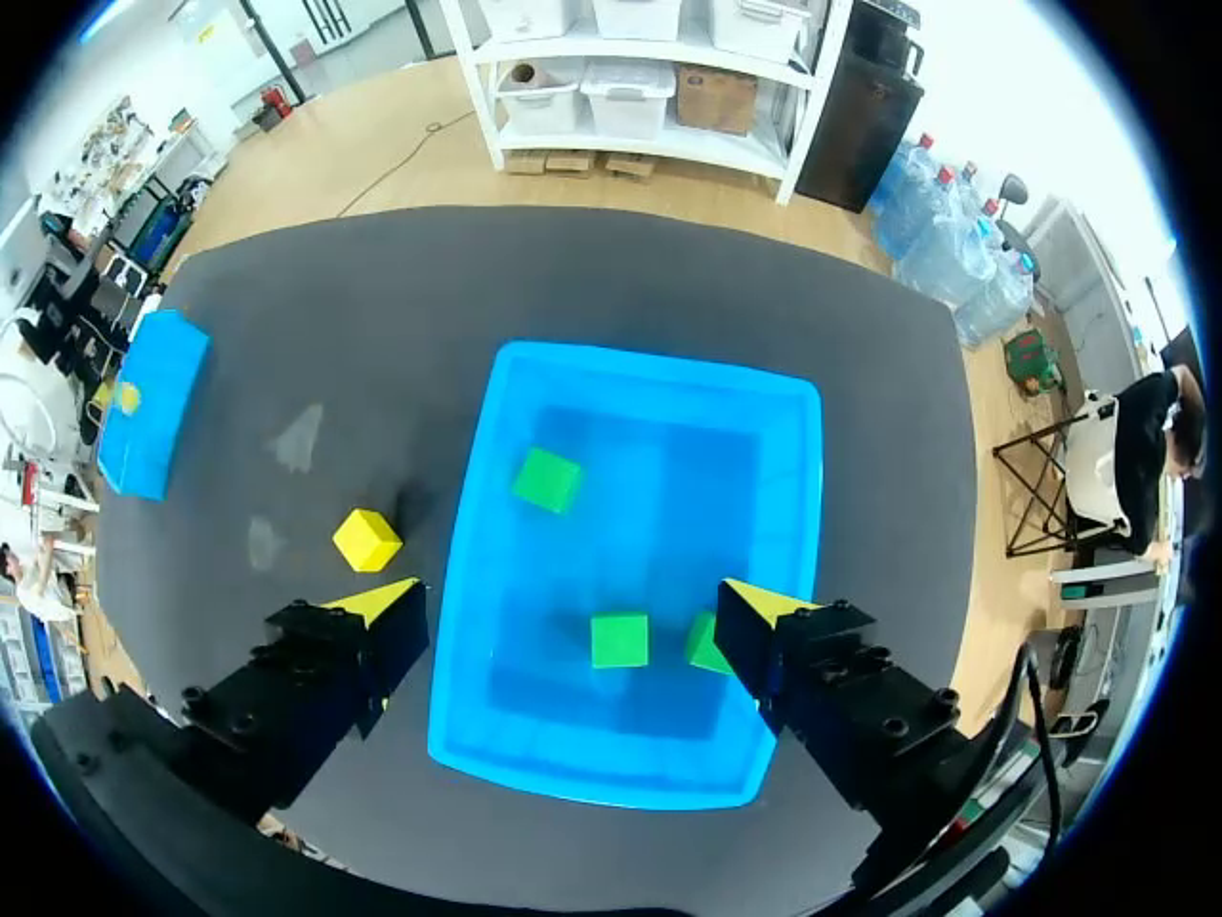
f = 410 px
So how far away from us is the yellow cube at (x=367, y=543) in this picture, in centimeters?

22.4 centimeters

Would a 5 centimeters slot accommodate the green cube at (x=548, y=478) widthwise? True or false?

true

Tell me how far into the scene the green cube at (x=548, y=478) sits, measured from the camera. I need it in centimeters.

22.1 centimeters

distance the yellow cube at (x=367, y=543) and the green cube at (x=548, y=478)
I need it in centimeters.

12.6 centimeters

